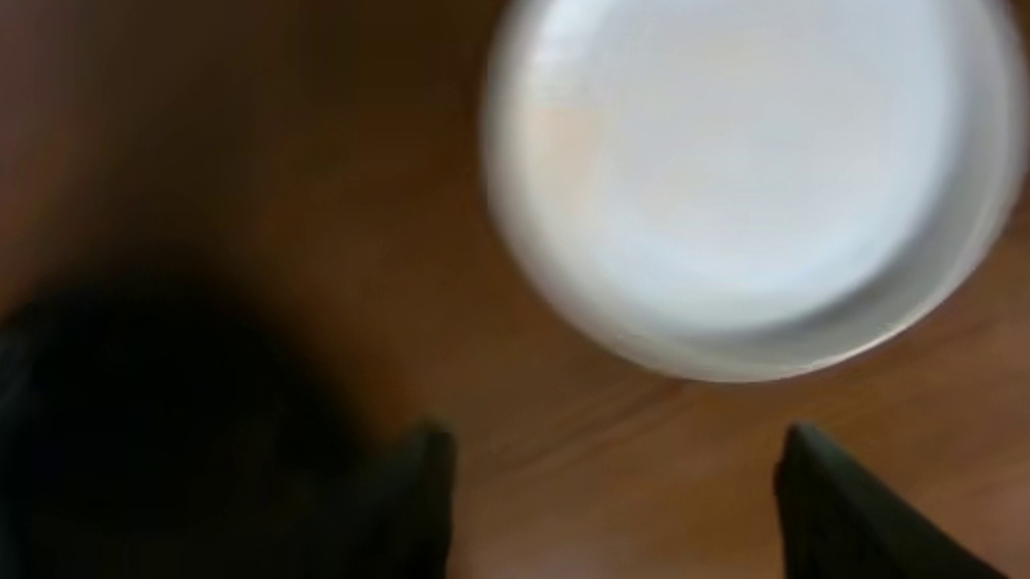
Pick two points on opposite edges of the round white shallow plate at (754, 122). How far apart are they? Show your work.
Real span ≈ 22.0 cm
Edge pixels: (484, 121), (1026, 121)
Span in the image = 1026 − 484 = 542 px
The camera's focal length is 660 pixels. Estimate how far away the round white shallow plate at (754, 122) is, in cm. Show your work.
Distance = focal length × real span / span in the image = 660 × 22.0 / 542 = 26.8 cm
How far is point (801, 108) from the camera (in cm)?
25.9
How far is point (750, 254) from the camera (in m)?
0.27
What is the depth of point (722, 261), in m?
0.28
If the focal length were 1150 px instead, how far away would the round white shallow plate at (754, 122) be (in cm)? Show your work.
Distance = focal length × real span / span in the image = 1150 × 22.0 / 542 = 46.7 cm
